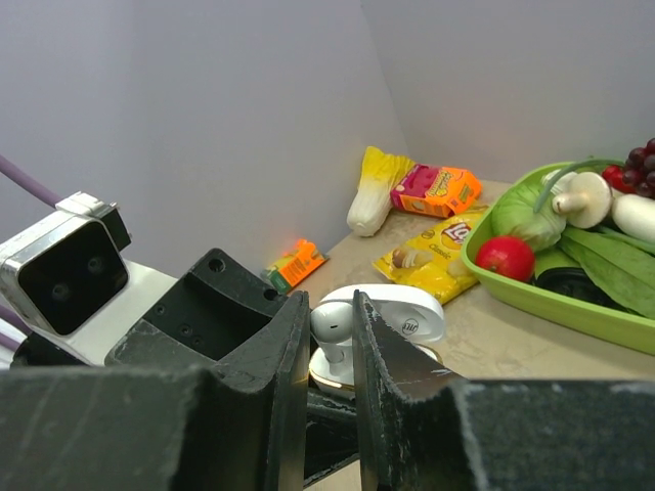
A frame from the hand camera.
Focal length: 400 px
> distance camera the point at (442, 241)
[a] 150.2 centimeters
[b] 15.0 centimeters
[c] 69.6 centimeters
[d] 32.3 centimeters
[c] 69.6 centimeters
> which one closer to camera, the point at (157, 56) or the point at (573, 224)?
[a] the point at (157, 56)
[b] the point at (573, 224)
[b] the point at (573, 224)
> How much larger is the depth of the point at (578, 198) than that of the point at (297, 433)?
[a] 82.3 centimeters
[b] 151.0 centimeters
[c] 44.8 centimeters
[c] 44.8 centimeters
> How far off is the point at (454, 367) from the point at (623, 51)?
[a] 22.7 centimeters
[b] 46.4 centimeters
[b] 46.4 centimeters
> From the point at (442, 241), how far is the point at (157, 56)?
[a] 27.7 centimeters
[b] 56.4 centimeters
[b] 56.4 centimeters
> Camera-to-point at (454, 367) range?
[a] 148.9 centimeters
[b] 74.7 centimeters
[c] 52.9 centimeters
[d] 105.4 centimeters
[c] 52.9 centimeters
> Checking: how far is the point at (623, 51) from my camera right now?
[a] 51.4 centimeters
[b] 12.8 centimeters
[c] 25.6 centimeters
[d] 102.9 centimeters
[a] 51.4 centimeters
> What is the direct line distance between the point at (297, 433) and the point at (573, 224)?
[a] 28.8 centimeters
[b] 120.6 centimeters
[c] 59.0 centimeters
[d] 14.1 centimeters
[c] 59.0 centimeters
